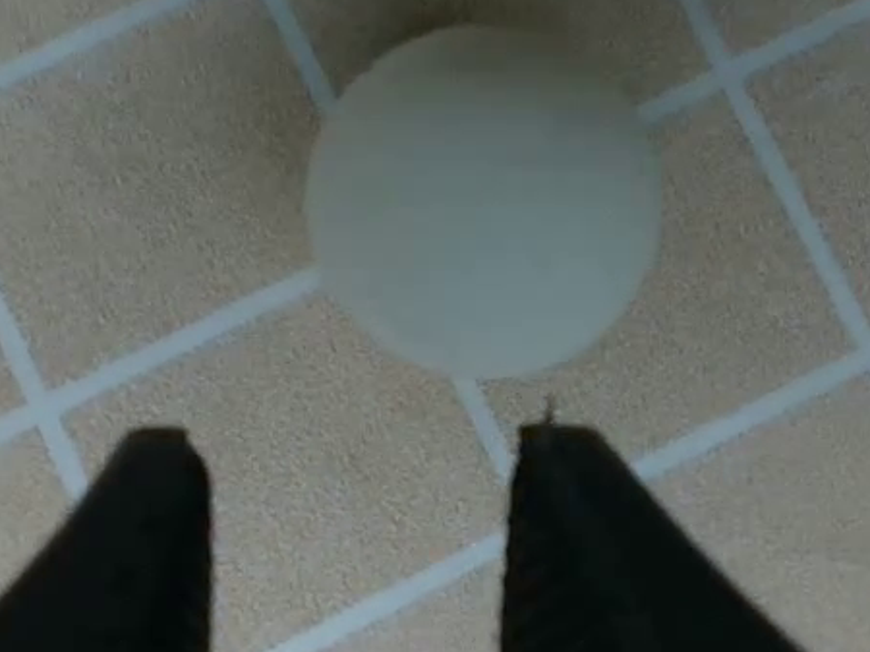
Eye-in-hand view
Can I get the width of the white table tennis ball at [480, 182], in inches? 1.5 inches.
